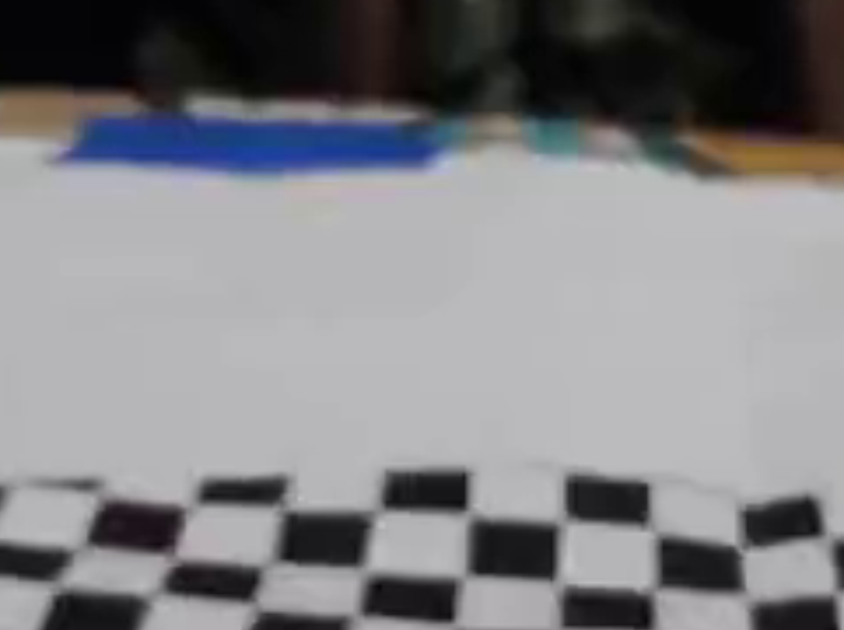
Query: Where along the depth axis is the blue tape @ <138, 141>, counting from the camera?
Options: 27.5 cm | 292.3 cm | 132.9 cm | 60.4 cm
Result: 60.4 cm
